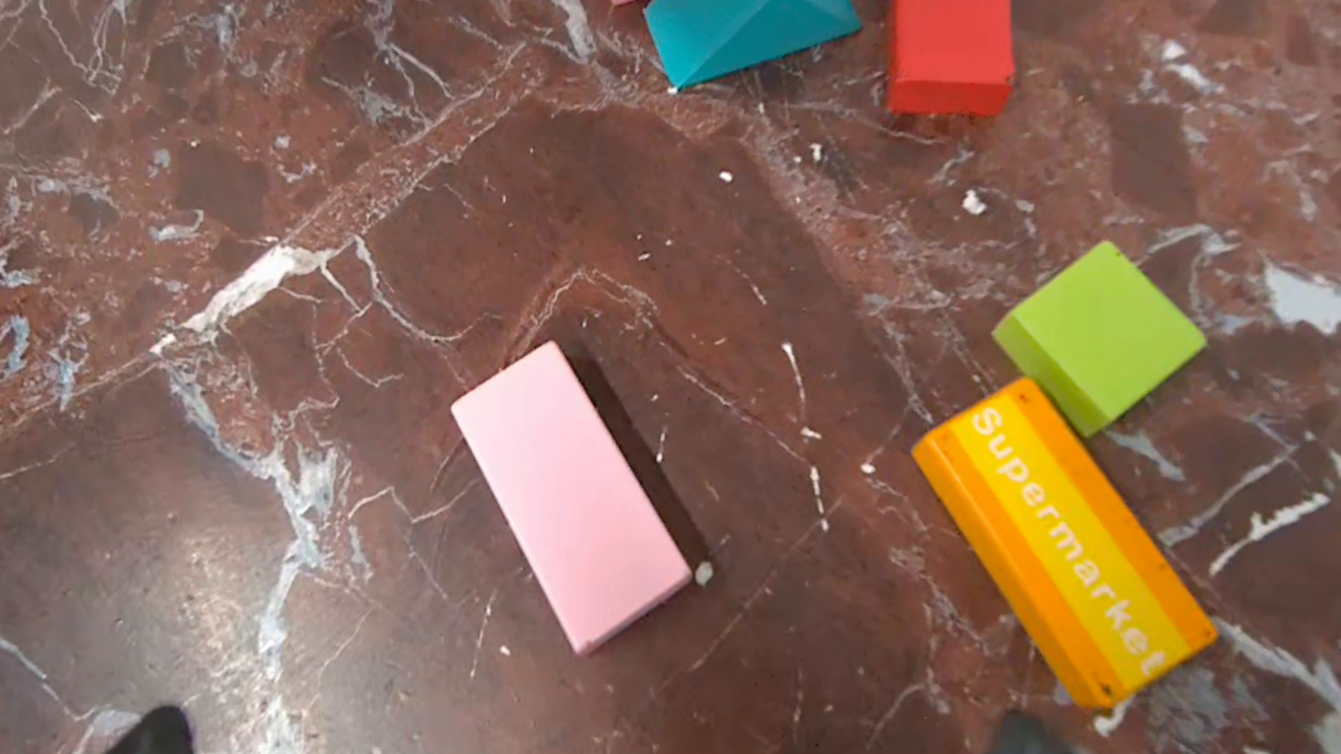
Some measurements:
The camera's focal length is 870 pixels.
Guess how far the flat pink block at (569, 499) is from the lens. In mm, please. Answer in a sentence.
The estimated depth of the flat pink block at (569, 499) from the camera is 197mm.
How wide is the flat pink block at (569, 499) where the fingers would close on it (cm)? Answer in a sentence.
Side to side, the width of the flat pink block at (569, 499) is about 2.9cm.
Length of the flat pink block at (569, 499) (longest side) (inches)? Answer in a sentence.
Measured along its longest side, the flat pink block at (569, 499) is about 2.4in.
